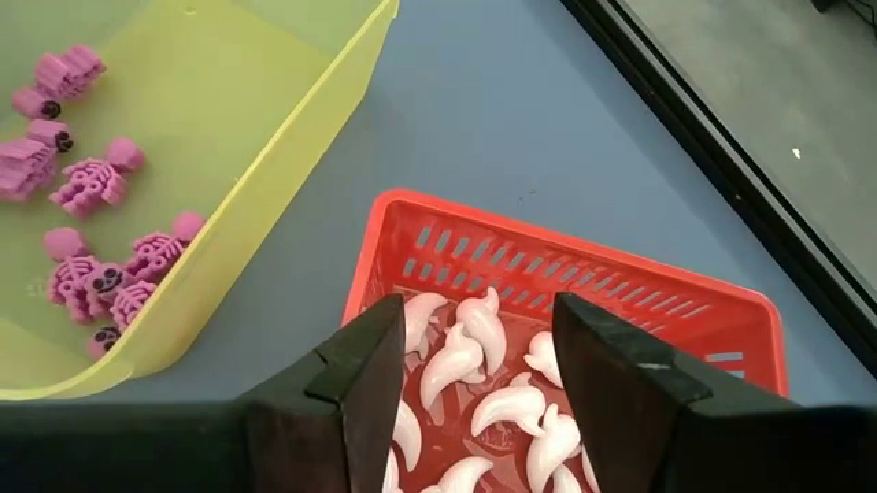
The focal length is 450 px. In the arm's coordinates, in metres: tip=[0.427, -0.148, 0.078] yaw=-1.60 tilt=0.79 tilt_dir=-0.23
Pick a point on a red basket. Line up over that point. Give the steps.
Red basket: pixel (443, 247)
Where the gripper would land: (428, 366)
Gap right in the picture ≈ 0.000 m
Gap up in the picture ≈ 0.039 m
Picture right, in the arm's axes = (cos(yaw), sin(yaw)) = (cos(-1.60), sin(-1.60)) = (-0.029, -1.000)
Picture up, in the arm's axes = (-sin(yaw), cos(yaw)) = (1.000, -0.029)
Move = gap right · picture right + gap up · picture up = 0.000 · (-0.029, -1.000) + 0.039 · (1.000, -0.029) = (0.039, -0.001) m
Target = tip + move = (0.427, -0.148) + (0.039, -0.001) = (0.466, -0.149) m
Length of the move = √(0.039² + (-0.001)²) = 0.039 m
Already lined up (within 0.02 m)? 0.039 ≥ 0.02, so no
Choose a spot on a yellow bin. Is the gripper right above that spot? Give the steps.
Yellow bin: pixel (229, 88)
Where the gripper would land: (428, 366)
Gap right in the picture ≈ -0.095 m
Gap up in the picture ≈ 0.120 m
Picture right, in the arm's axes = (cos(yaw), sin(yaw)) = (cos(-1.60), sin(-1.60)) = (-0.029, -1.000)
Picture up, in the arm's axes = (-sin(yaw), cos(yaw)) = (1.000, -0.029)
Move = gap right · picture right + gap up · picture up = -0.095 · (-0.029, -1.000) + 0.120 · (1.000, -0.029) = (0.123, 0.092) m
Target = tip + move = (0.427, -0.148) + (0.123, 0.092) = (0.550, -0.056) m
Length of the move = √(0.123² + 0.092²) = 0.154 m
Lined up (within 0.02 m)? 0.154 ≥ 0.02, so no
